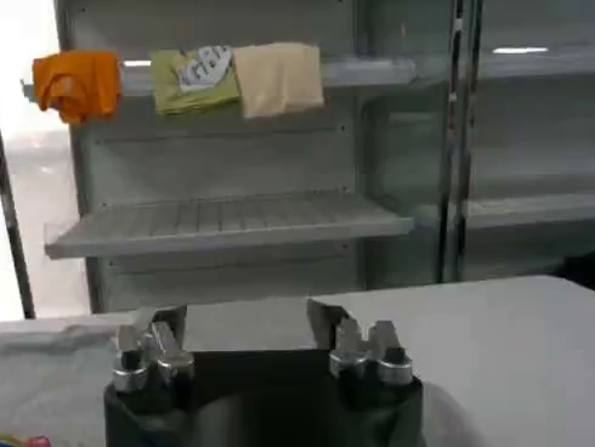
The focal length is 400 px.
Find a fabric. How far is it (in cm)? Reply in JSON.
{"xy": [277, 67], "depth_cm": 89.6}
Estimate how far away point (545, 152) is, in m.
1.37
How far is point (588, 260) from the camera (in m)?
1.22
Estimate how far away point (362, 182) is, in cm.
132.5
